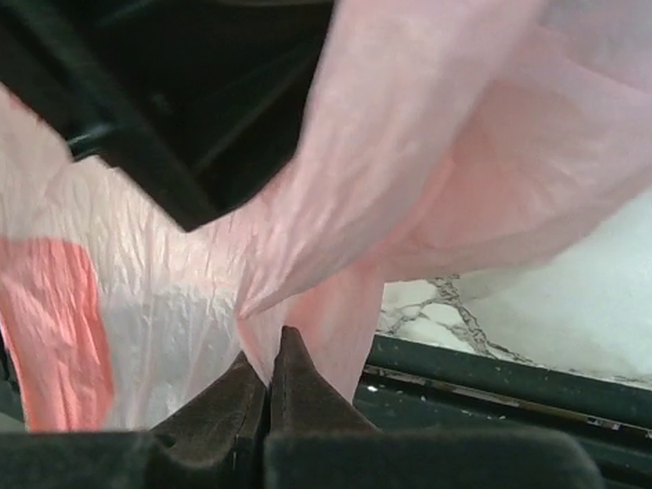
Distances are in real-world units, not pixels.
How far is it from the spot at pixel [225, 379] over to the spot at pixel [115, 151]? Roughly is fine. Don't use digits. two inches
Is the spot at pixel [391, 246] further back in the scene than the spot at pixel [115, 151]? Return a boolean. true
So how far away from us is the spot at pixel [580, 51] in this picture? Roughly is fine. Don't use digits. seven inches
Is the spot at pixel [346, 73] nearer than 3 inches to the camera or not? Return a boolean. false
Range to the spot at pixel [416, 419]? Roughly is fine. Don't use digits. eleven inches
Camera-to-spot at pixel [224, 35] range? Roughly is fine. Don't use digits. four inches
